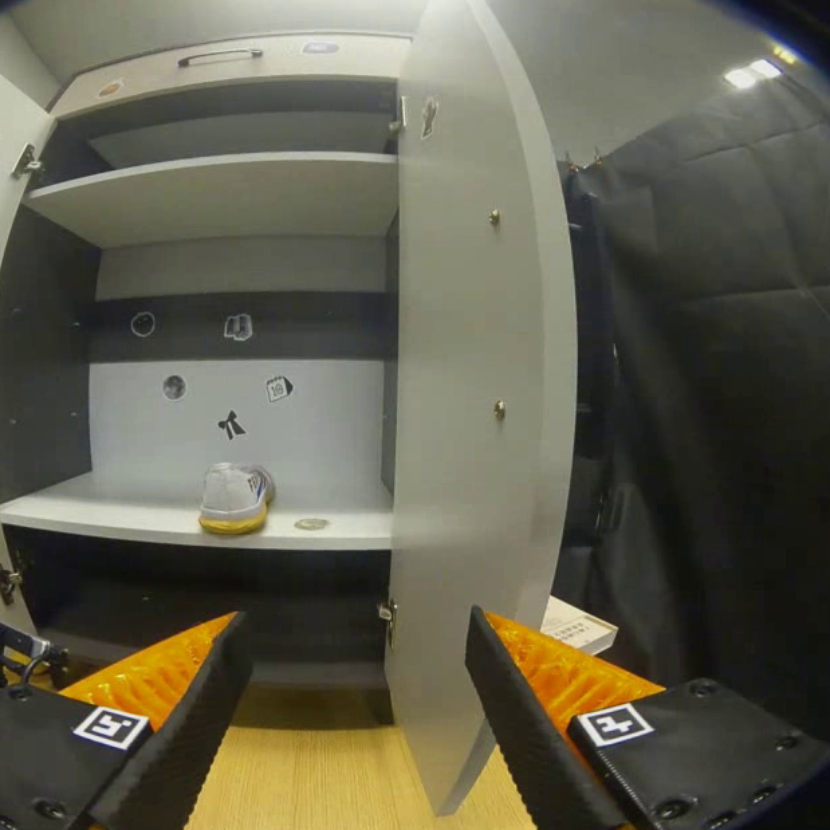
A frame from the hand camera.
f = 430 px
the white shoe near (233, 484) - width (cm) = 6
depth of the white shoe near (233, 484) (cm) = 39
